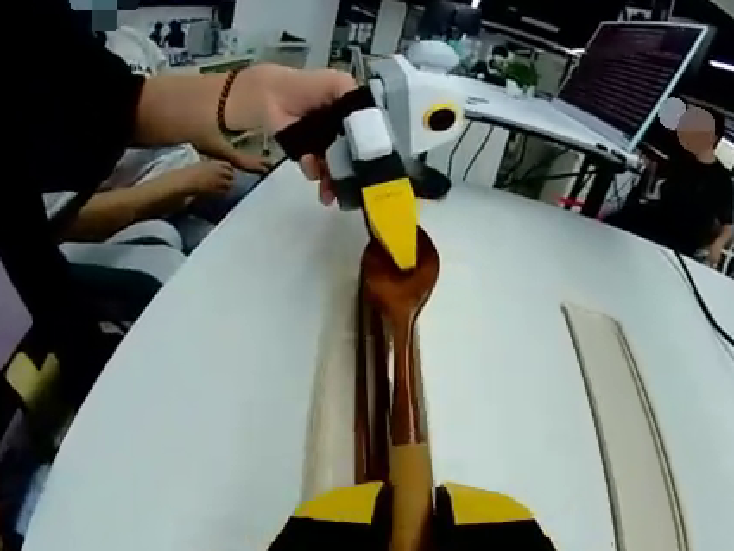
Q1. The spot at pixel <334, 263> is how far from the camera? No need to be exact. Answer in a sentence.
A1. The spot at pixel <334, 263> appears at a camera distance of 28cm.

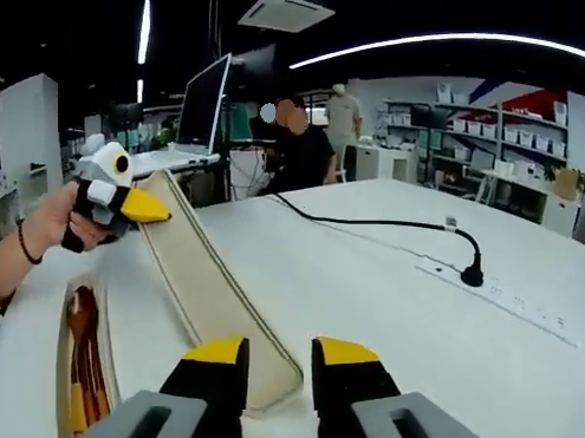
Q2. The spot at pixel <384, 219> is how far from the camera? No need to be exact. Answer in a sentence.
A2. The spot at pixel <384, 219> appears at a camera distance of 51cm.

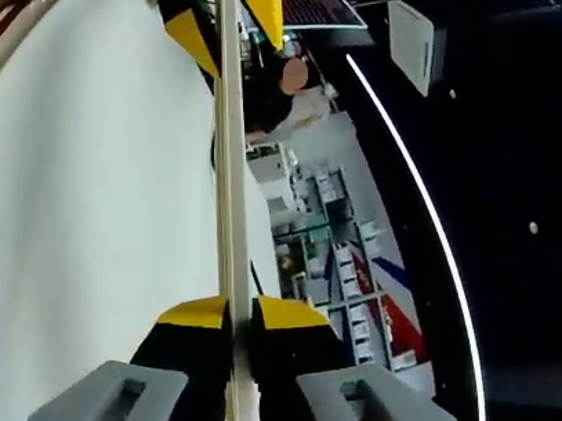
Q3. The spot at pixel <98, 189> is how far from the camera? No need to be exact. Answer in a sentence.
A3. The spot at pixel <98, 189> appears at a camera distance of 19cm.

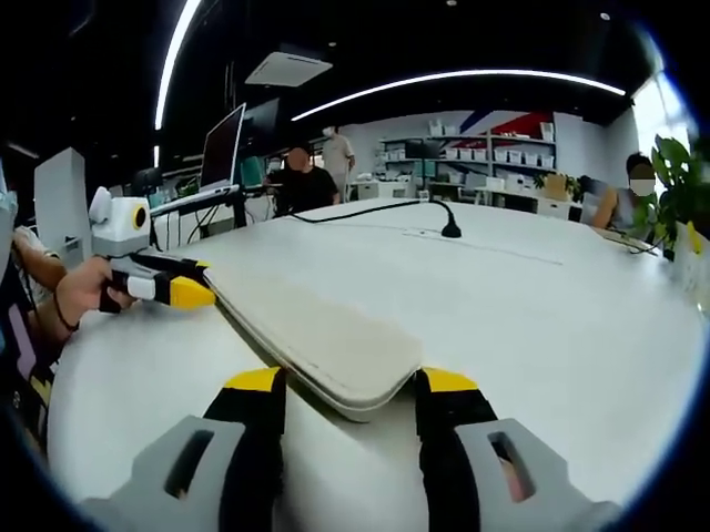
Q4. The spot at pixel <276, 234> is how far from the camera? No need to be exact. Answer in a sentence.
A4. The spot at pixel <276, 234> appears at a camera distance of 49cm.

